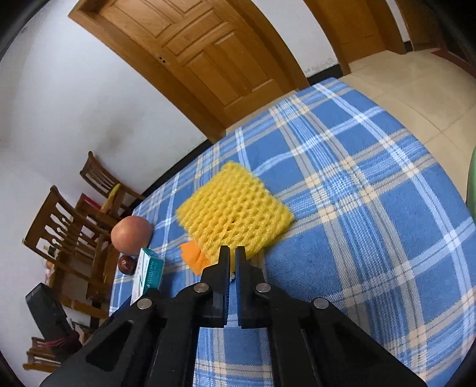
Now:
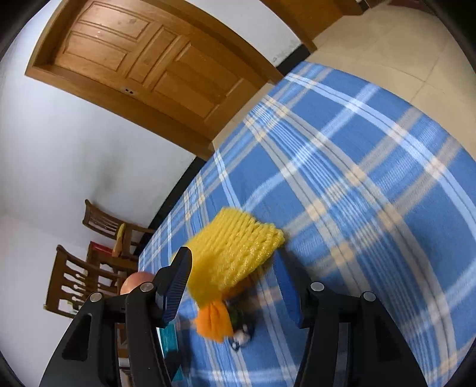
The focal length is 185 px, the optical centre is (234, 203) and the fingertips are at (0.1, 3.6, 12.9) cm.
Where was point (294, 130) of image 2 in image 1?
[309, 124]
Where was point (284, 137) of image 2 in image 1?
[300, 128]
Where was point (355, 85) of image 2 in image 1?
[367, 105]
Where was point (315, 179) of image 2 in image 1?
[317, 160]
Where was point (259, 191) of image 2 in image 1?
[270, 161]
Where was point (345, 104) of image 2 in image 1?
[353, 115]
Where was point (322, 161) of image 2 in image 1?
[325, 149]
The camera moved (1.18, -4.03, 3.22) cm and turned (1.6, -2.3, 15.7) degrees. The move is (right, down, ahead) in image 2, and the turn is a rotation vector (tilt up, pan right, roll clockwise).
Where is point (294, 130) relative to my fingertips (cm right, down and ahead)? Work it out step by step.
Match in image 1: (309, 124)
Lens distortion: too large to triangulate
Depth by eye ≈ 15.9 cm
Right of the camera ≈ 5.7 cm
Down from the camera ≈ -6.9 cm
Offset = (right, down, depth) − fingertips = (5.7, -6.9, 15.9) − (0.1, 3.6, 12.9) = (5.6, -10.5, 3.0) cm
Between the fingers? no
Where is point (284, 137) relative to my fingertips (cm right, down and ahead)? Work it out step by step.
Match in image 1: (300, 128)
Lens distortion: too large to triangulate
Depth by eye ≈ 16.7 cm
Right of the camera ≈ 4.9 cm
Down from the camera ≈ -6.4 cm
Offset = (right, down, depth) − fingertips = (4.9, -6.4, 16.7) − (0.1, 3.6, 12.9) = (4.8, -10.0, 3.8) cm
Between the fingers? no
